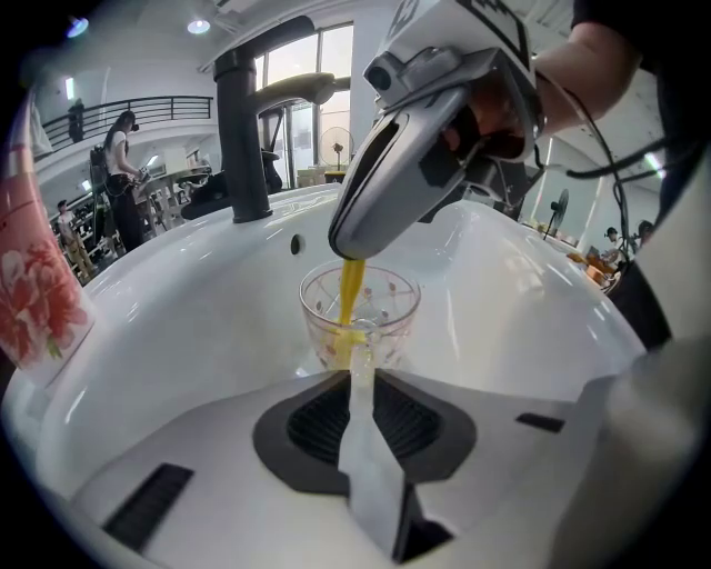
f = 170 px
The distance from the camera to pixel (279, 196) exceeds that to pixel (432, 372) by 3.8 inches.
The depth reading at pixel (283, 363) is 5.7 inches.
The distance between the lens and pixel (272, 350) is 5.3 inches.
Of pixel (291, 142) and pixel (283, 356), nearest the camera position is pixel (283, 356).
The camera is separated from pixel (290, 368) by 6.0 inches.
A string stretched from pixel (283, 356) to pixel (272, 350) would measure 0.7 inches.
